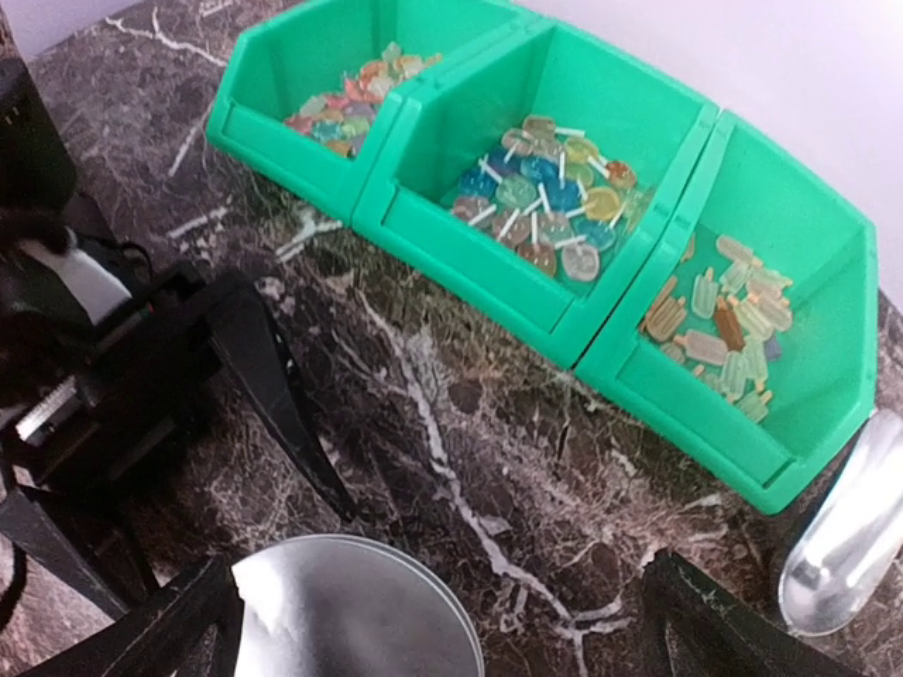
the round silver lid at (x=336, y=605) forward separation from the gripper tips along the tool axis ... 1.0 centimetres.
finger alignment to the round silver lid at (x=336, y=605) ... Left: 2.8 centimetres, then down: 2.7 centimetres.
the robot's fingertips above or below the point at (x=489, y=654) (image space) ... Above.
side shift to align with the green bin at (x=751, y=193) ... Right: 19.0 centimetres.
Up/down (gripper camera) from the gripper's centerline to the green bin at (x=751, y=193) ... Up.
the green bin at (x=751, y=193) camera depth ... 24.4 centimetres.
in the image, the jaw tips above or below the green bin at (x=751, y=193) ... Below.
